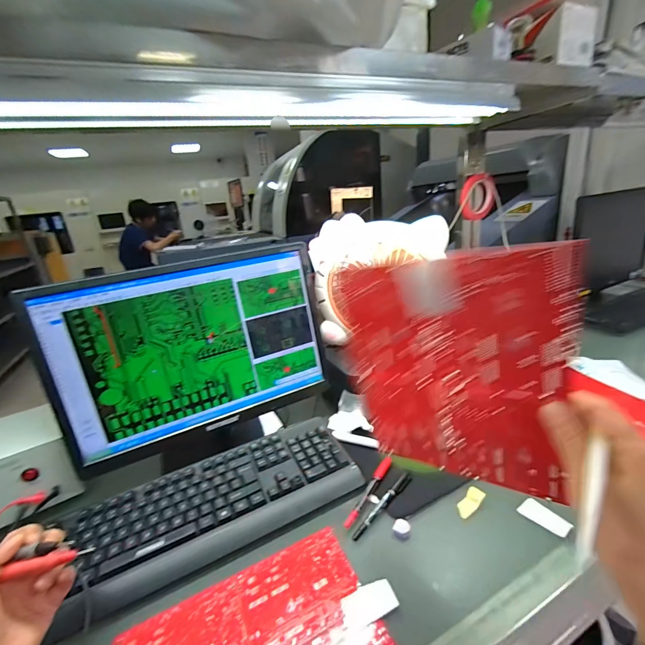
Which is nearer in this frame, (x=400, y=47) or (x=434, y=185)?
(x=400, y=47)

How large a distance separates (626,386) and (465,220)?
1.678ft

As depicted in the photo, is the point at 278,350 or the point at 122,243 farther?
the point at 122,243

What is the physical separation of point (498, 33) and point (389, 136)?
2068 mm

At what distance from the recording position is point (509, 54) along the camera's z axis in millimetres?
529

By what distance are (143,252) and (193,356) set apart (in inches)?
82.84

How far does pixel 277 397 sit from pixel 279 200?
6.573 feet

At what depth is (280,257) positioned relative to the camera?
587 mm

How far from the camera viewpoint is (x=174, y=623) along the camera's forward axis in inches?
14.24

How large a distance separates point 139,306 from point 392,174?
2349 millimetres

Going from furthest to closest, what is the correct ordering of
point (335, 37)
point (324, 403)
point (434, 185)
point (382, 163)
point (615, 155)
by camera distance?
point (382, 163), point (434, 185), point (615, 155), point (324, 403), point (335, 37)

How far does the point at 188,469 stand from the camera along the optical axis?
20.29 inches

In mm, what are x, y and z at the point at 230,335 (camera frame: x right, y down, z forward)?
(-156, 22, 564)

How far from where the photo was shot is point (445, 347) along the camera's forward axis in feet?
1.057

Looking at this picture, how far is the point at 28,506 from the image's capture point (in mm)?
480

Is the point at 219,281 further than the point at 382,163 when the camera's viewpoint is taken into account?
No

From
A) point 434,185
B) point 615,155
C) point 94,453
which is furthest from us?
point 434,185

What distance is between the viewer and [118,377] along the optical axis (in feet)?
1.625

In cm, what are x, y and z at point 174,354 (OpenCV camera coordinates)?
(-23.6, 5.1, 52.8)

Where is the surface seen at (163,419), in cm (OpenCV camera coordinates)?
(-25.4, 15.5, 52.9)

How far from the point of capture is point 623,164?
4.246ft

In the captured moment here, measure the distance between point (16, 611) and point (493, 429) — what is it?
0.480 m

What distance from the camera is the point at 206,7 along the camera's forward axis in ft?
1.107
